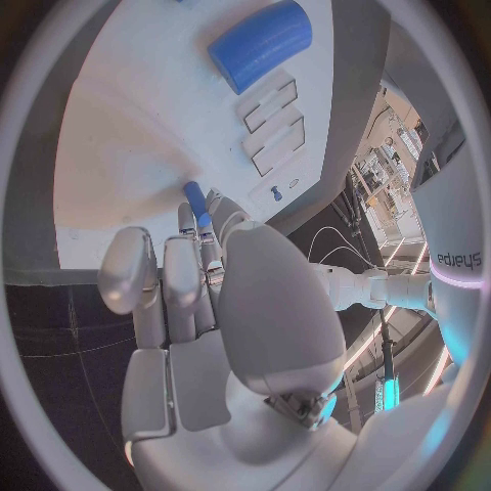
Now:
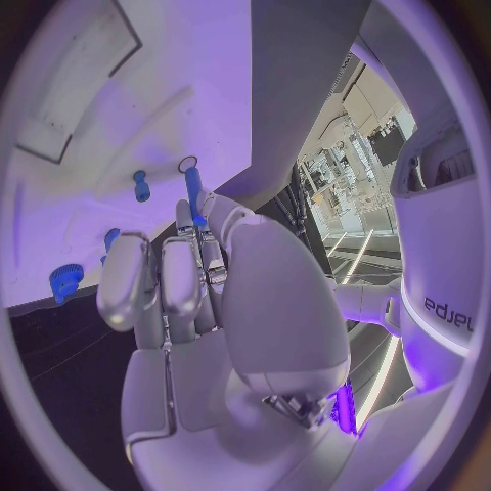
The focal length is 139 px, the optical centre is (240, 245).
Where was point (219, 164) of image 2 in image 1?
[303, 181]
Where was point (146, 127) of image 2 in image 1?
[281, 165]
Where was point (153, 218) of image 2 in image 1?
[261, 214]
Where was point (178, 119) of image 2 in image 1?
[293, 161]
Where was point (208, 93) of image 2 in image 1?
[306, 148]
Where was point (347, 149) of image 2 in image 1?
[396, 145]
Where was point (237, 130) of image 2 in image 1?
[315, 162]
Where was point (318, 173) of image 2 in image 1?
[371, 174]
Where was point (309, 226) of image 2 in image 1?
[364, 230]
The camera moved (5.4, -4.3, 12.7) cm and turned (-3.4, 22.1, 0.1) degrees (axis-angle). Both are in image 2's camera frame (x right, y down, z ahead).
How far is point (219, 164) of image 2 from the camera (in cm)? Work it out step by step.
In image 1: (303, 181)
Lens distortion: too large to triangulate
Depth ≈ 17.6 cm
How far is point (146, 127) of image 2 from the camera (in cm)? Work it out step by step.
In image 1: (281, 165)
Lens distortion: too large to triangulate
Depth ≈ 7.3 cm
